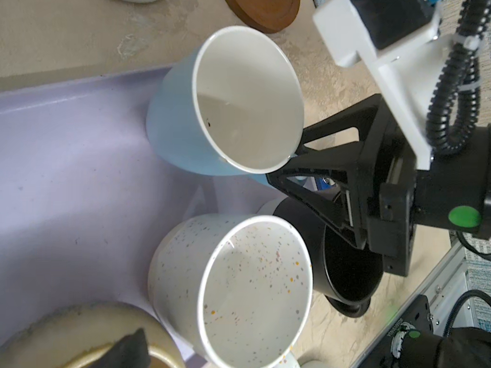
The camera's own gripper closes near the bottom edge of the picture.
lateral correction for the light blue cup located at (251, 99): 27 mm to the left.
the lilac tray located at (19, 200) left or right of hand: Left.
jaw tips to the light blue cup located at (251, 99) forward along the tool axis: 170 mm.
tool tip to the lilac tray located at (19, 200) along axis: 108 mm.
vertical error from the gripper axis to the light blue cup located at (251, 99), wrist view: 27 mm up.
